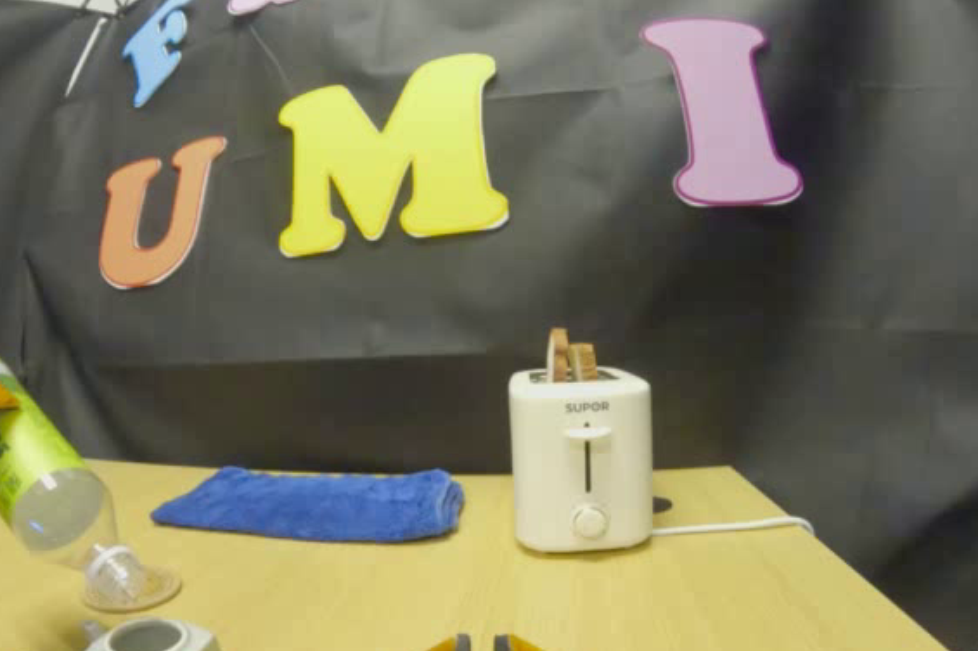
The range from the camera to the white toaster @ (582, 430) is 447 mm.
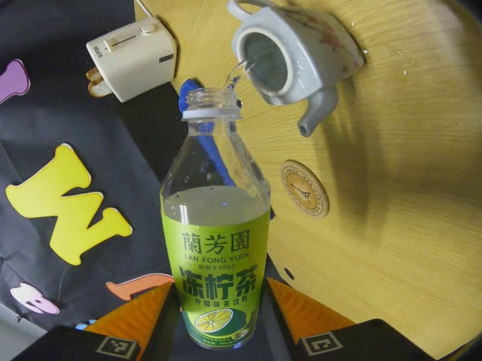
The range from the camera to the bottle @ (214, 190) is 93 mm.
